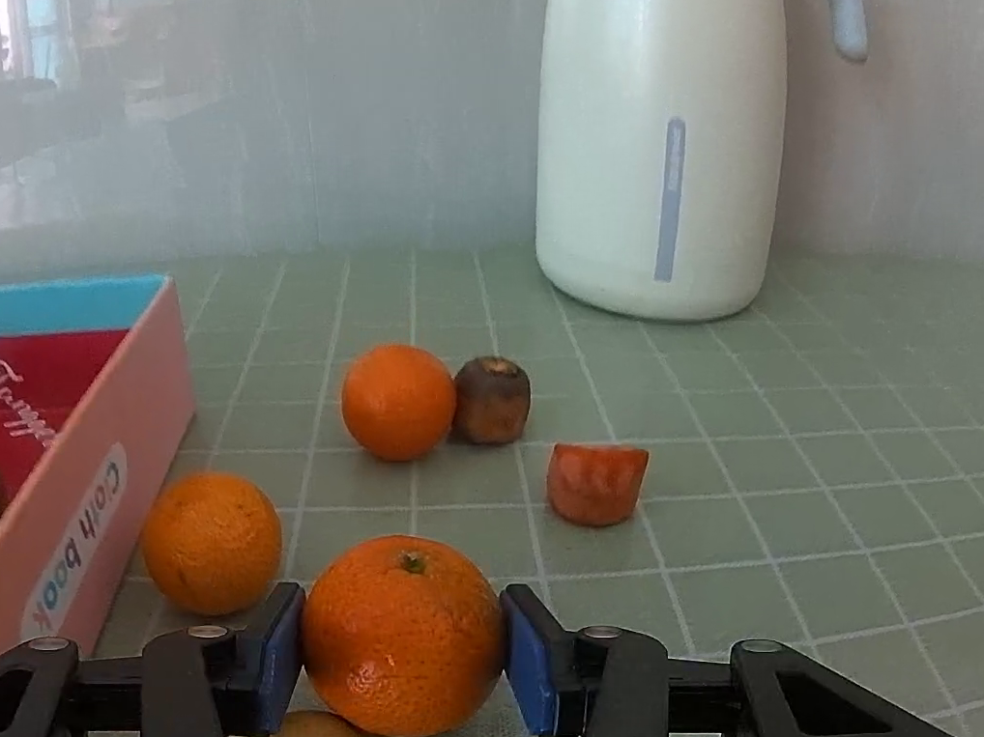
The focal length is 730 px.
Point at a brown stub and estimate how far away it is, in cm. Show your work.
Pixel: (493, 400)
Opposite edges: (490, 445), (493, 356)
Span in pixels = sqrt((493 - 490)**2 + (445 - 356)**2) = 89 px
Real span ~ 3.1 cm
Depth = focal length * real span / span in pixels = 730 * 3.1 / 89 = 25.4 cm
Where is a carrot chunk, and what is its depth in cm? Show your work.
Pixel: (596, 482)
Opposite edges: (545, 484), (641, 487)
Span in pixels = sqrt((641 - 545)**2 + (487 - 484)**2) = 96 px
Real span ~ 2.9 cm
Depth = focal length * real span / span in pixels = 730 * 2.9 / 96 = 22.1 cm
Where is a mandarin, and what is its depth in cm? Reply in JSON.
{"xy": [403, 637], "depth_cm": 11.9}
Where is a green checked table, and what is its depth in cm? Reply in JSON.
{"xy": [841, 533], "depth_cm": 20.5}
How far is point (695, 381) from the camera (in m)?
0.289
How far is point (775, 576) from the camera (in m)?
0.192
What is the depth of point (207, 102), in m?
0.407
